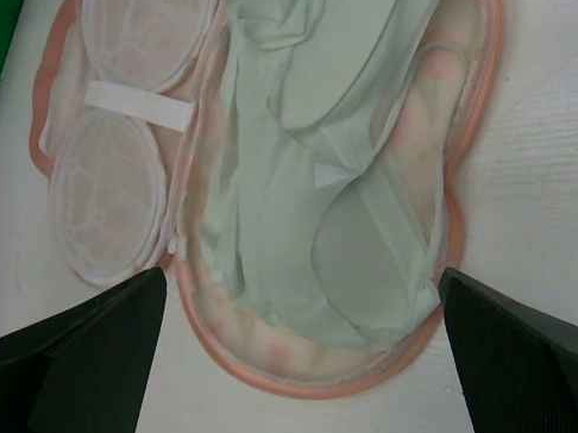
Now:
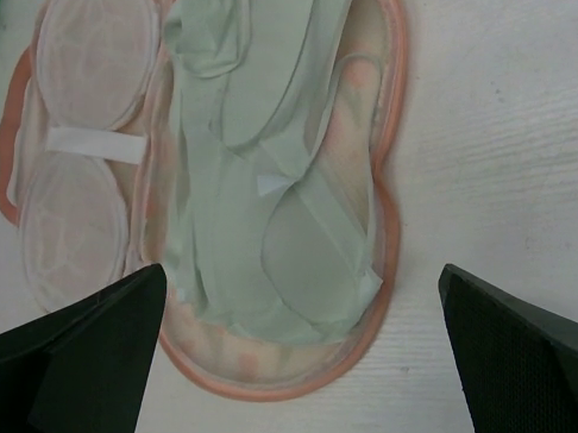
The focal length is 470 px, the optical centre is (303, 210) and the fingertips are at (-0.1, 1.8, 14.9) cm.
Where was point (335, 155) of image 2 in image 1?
[401, 152]
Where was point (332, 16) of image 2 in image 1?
out of view
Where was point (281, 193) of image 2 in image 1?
[340, 187]
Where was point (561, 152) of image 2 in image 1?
out of view
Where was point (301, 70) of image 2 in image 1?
[378, 56]
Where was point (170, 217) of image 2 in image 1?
[211, 193]
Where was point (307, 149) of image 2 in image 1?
[371, 141]
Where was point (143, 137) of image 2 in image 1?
[190, 104]
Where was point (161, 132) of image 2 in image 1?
[210, 101]
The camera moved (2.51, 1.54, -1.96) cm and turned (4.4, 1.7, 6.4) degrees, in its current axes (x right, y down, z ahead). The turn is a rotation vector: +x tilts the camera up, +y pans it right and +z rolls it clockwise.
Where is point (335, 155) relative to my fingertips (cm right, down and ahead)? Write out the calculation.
Match in image 1: (401, 152)
Lens distortion: small
With the camera's turn undone = (401, 152) rotated by (-4.4, -1.7, -6.4) degrees = (381, 179)
Shift in x = 381 - 335 = 46 px
Pixels from centre = 381 - 303 = 78 px
Depth = (focal length * move right - pixels from centre * move ahead) / shift = (470 * 2.51 - 78 * (-1.96)) / 46 = (1179.7 - (-152.88)) / 46 = 1332.58 / 46 = 29.0 cm
Right of the camera = (x - centre x) * depth / focal length = (335 - 303) * 29.0 / 470 = 2.0 cm
Down from the camera = (y - centre y) * depth / focal length = (155 - 210) * 29.0 / 470 = -3.4 cm
Offset = (right, down, depth) - fingertips = (2.0, -3.4, 29.0) - (-0.1, 1.8, 14.9) = (2.1, -5.2, 14.1) cm
Between the fingers? no
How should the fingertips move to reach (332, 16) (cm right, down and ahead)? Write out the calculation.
Match in image 1: out of view, so can't triangulate
Depth: about 26.0 cm
Right of the camera: about 1.6 cm
Down from the camera: about -10.9 cm
Offset = (right, down, depth) - fingertips = (1.6, -10.9, 26.0) - (-0.1, 1.8, 14.9) = (1.7, -12.7, 11.1) cm
Between the fingers? no
